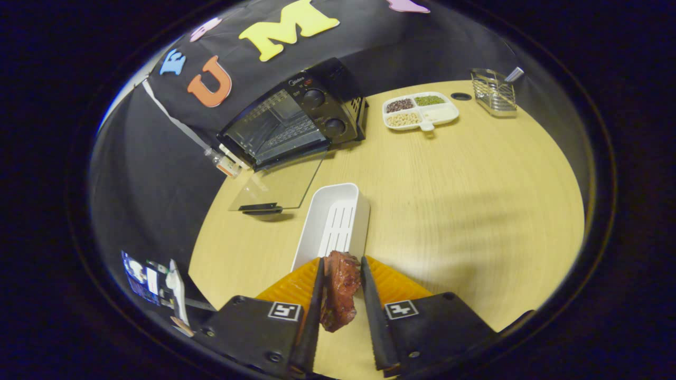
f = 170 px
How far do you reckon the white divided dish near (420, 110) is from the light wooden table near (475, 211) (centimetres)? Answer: 27.2 centimetres.
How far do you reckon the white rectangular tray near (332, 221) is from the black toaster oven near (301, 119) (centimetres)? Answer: 42.9 centimetres.
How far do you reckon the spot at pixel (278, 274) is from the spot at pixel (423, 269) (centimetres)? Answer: 20.8 centimetres.
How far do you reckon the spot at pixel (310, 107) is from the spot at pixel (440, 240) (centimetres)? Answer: 29.1 centimetres.
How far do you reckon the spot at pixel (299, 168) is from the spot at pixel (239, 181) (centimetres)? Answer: 36.1 centimetres.
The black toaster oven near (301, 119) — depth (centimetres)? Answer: 49.4 centimetres.
